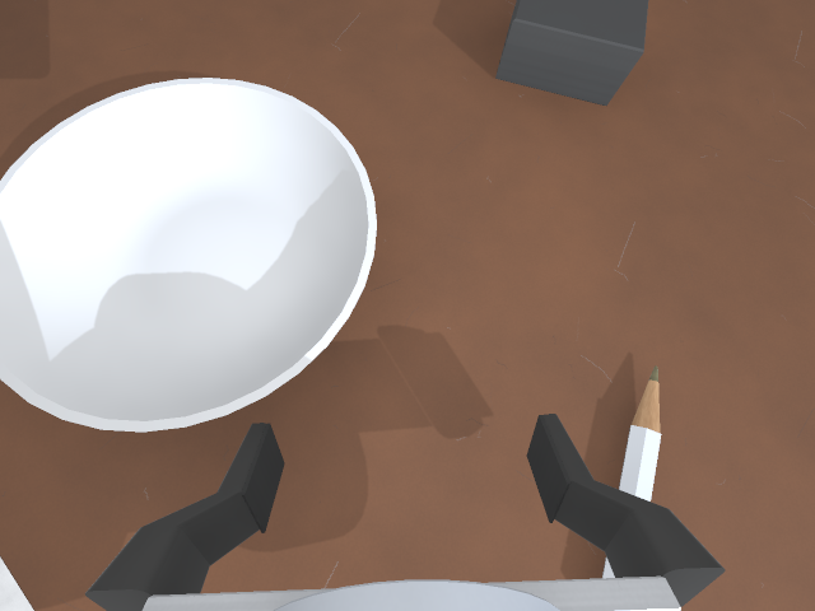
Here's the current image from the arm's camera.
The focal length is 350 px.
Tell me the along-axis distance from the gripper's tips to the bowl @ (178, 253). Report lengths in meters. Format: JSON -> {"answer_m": 0.065}
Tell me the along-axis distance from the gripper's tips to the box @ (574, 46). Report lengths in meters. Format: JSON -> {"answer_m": 0.131}
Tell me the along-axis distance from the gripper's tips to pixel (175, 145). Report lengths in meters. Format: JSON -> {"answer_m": 0.095}
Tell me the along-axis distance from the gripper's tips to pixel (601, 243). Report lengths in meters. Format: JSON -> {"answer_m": 0.077}
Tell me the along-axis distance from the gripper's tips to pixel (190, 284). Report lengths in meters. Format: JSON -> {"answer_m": 0.055}
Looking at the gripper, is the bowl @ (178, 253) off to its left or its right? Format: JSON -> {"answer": "left"}
